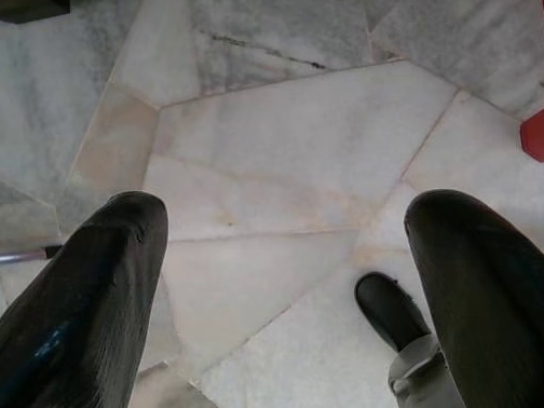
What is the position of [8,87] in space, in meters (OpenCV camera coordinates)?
(-0.484, -0.213, 0.780)

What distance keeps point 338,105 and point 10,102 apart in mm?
591

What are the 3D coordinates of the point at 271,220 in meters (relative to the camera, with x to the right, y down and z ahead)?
(-0.001, 0.026, 0.684)

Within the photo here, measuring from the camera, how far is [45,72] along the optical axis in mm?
766

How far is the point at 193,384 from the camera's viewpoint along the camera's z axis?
0.698m

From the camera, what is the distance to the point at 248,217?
69.1cm

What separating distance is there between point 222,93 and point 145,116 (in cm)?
13.9

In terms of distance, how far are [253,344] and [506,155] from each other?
1.528ft

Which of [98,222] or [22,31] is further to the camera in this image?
[22,31]

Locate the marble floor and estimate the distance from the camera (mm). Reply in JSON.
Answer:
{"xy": [276, 123], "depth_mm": 687}

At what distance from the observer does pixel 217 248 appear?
698 mm

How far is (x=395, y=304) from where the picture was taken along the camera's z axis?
24.37 inches

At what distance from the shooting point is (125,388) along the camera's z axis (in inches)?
3.02

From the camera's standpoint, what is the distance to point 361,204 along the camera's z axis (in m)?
0.662

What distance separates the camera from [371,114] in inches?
26.08

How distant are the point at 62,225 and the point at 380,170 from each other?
54.0 cm

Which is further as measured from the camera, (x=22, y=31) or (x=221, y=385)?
(x=22, y=31)

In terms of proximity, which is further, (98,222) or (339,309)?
(339,309)
